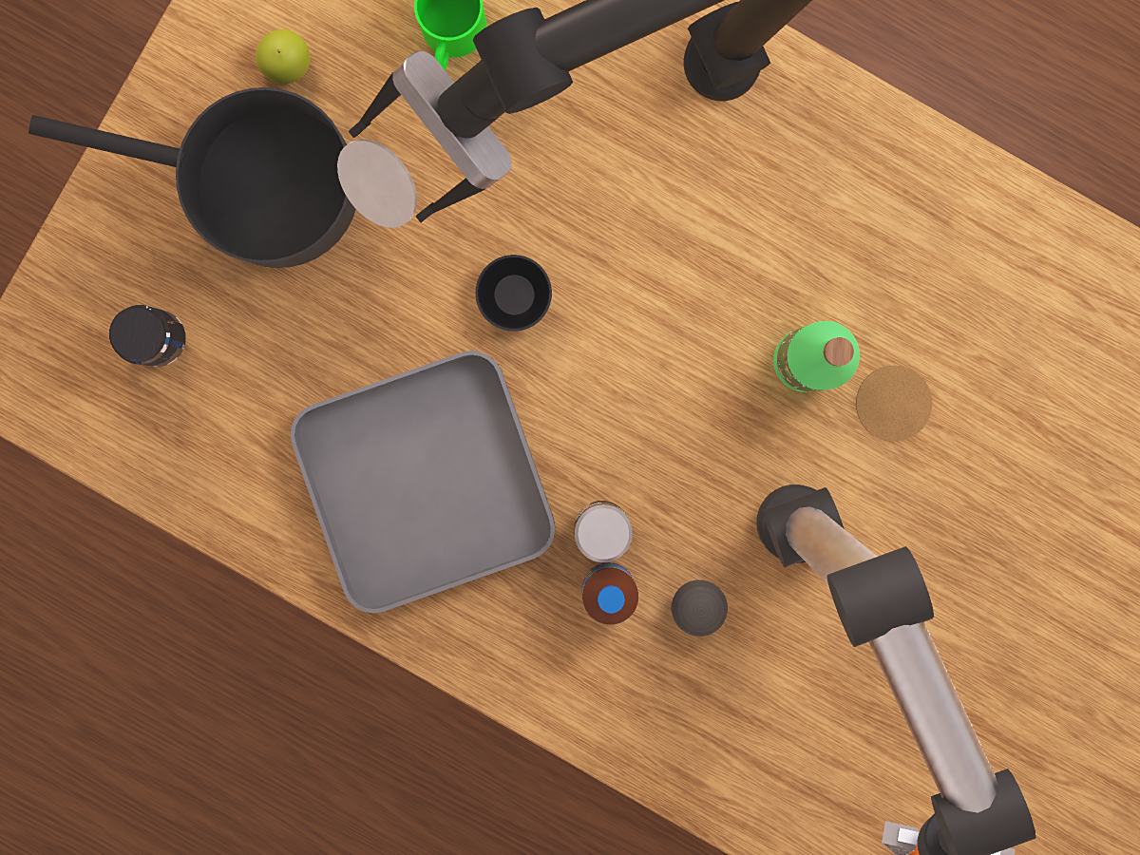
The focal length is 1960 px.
distance from camera to the bottle near (817, 357)?
A) 211 cm
B) 460 cm
A)

Which sits closer to the camera, the surface at (286, 611) or the jar near (147, 335), in this frame?
A) the surface at (286, 611)
B) the jar near (147, 335)
B)

So how far away from us is the ball near (699, 608) in this picture?
A) 228 cm
B) 131 cm
C) 396 cm
A)

the depth at the coaster near (377, 183)?
A) 54 cm
B) 404 cm
C) 206 cm
D) 105 cm
C)

What's the depth to the surface at (372, 390)?
A) 234 cm
B) 137 cm
C) 46 cm
D) 80 cm
A)

what is distance of the surface at (385, 659) to the camera
A) 318 cm
B) 479 cm
C) 1084 cm
D) 720 cm
A)

From where this photo was taken, how far away is the surface at (744, 2)?
A) 209 cm
B) 390 cm
A)

